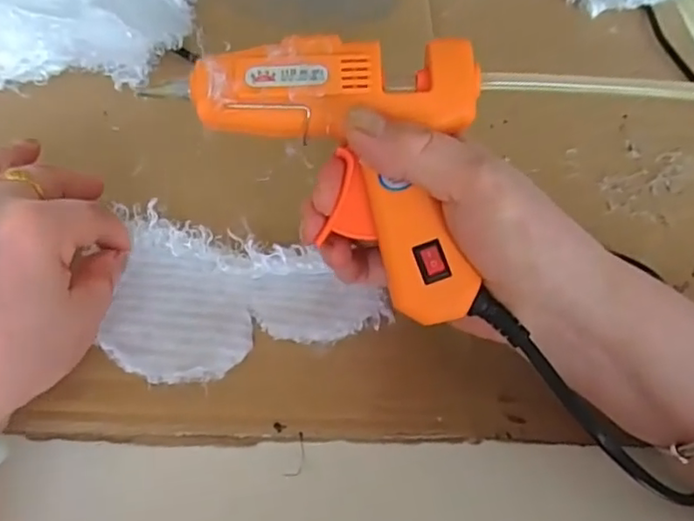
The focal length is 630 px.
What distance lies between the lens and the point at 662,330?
234 millimetres

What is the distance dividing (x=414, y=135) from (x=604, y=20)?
0.317m

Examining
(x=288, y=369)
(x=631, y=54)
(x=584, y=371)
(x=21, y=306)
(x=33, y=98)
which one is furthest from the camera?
(x=631, y=54)

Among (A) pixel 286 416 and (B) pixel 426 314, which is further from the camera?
(A) pixel 286 416

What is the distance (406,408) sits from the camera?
0.283 meters

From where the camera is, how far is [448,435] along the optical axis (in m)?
0.279

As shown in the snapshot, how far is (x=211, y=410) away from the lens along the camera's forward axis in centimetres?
27.2

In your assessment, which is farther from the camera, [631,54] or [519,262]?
[631,54]

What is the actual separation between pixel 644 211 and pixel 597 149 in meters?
0.050

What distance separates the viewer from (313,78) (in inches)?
9.57

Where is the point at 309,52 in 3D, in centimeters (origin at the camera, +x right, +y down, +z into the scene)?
(-1.4, -8.1, 24.5)

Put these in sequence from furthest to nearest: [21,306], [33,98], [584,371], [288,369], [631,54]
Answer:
1. [631,54]
2. [33,98]
3. [288,369]
4. [584,371]
5. [21,306]

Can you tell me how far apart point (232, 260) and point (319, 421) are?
87 mm

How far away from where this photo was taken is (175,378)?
0.906 feet

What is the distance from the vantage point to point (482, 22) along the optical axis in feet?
1.495

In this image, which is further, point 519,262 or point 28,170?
point 28,170

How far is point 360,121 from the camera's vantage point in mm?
228

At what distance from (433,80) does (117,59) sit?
22.1cm

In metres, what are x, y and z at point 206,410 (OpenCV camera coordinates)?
(-0.061, 0.065, 0.273)

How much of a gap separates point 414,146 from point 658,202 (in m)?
0.206

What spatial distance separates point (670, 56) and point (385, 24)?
0.656ft

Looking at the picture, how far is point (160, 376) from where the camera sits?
27.8 cm

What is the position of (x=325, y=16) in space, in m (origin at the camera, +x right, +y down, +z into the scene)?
(-0.015, -0.173, 0.444)
